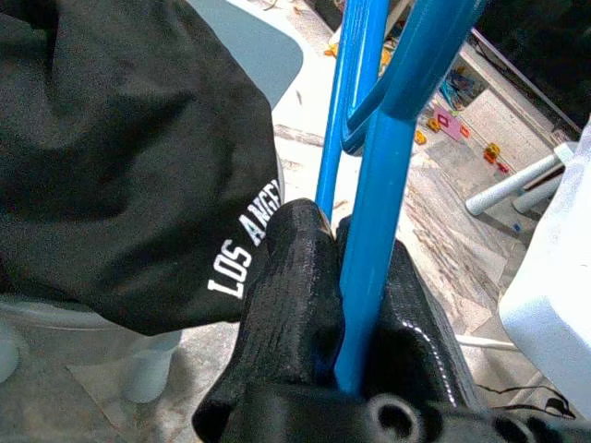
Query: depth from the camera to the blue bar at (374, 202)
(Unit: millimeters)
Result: About 62 mm.
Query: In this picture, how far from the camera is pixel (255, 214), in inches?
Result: It's roughly 10.9 in from the lens.
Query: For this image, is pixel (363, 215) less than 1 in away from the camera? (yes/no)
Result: no
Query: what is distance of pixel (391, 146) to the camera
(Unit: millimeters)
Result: That's 62 mm.
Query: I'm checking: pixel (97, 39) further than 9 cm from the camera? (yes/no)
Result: yes
